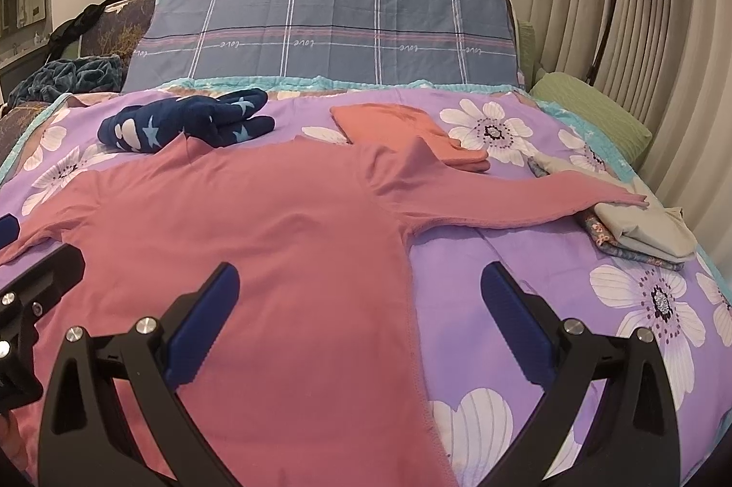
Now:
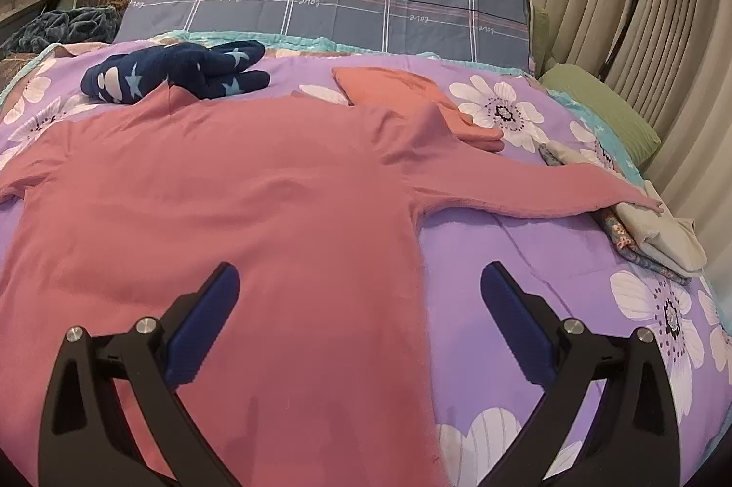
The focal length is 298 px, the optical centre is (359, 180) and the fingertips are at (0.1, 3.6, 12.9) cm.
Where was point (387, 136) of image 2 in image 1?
[380, 171]
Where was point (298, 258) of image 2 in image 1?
[310, 279]
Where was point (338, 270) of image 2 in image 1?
[343, 286]
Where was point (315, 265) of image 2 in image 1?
[324, 283]
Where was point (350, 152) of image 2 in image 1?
[349, 188]
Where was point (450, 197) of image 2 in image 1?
[434, 217]
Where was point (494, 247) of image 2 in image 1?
[477, 256]
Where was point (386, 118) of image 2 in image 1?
[378, 154]
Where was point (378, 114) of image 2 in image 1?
[371, 152]
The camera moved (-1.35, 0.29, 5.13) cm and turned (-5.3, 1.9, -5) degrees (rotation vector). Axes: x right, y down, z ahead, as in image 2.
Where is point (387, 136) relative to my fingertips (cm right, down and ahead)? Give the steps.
In image 1: (380, 171)
Lens distortion: small
Without the rotation = (380, 171) rotated by (5.3, -1.9, 5) degrees = (372, 145)
Disparity in x = 372 - 387 = -15 px
Pixels from centre = 372 - 359 = 13 px
Depth = (focal length * move right - pixels from centre * move ahead) / disparity = (298 * (-1.35) - 13 * 5.13) / (-15) = (-402.3 - 66.69) / (-15) = -468.99 / (-15) = 31.3 cm
Right of the camera = (x - centre x) * depth / focal length = (387 - 359) * 31.3 / 298 = 2.9 cm
Down from the camera = (y - centre y) * depth / focal length = (136 - 180) * 31.3 / 298 = -4.6 cm
From the fingertips = (right, down, depth) - fingertips = (2.9, -4.6, 31.3) - (0.1, 3.6, 12.9) = (2.8, -8.2, 18.4) cm
Between the fingers? no
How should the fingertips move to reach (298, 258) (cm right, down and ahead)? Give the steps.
In image 1: (310, 279)
Lens distortion: too large to triangulate
Depth by eye ~ 19.5 cm
Right of the camera ~ -4.1 cm
Down from the camera ~ 5.4 cm
From the fingertips = (right, down, depth) - fingertips = (-4.1, 5.4, 19.5) - (0.1, 3.6, 12.9) = (-4.2, 1.8, 6.6) cm
Between the fingers? no
